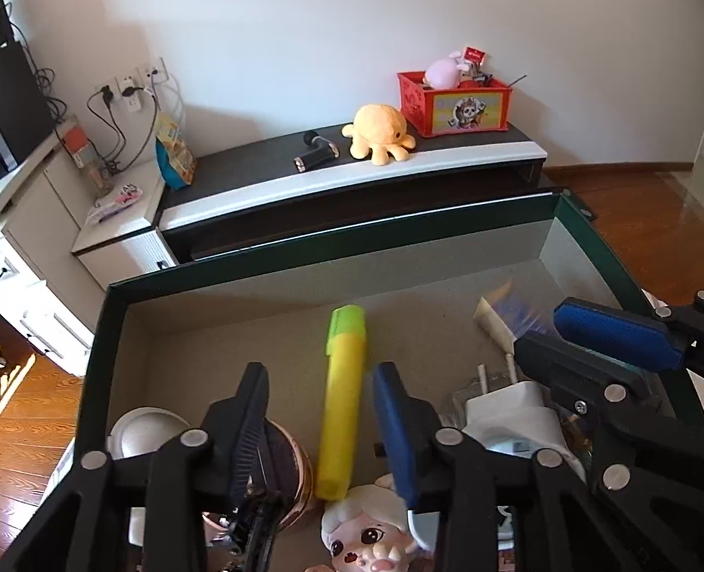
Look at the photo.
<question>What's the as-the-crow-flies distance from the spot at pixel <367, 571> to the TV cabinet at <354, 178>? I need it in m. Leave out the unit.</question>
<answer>0.857</answer>
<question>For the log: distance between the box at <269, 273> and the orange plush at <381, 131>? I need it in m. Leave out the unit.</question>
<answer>0.799</answer>
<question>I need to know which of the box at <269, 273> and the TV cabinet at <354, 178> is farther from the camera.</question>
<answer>TV cabinet</answer>
